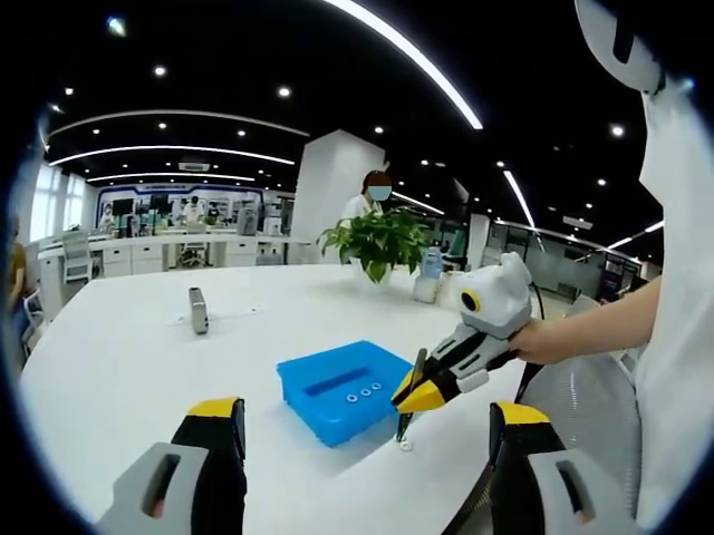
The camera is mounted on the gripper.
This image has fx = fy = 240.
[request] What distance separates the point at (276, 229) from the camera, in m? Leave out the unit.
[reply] 3.267
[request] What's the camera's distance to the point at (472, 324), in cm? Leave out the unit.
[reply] 25.2
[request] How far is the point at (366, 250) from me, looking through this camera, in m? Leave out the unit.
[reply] 0.794
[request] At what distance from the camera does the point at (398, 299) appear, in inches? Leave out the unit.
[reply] 33.8
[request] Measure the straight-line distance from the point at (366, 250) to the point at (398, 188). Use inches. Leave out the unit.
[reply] 176.7
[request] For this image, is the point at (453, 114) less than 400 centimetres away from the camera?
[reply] Yes.
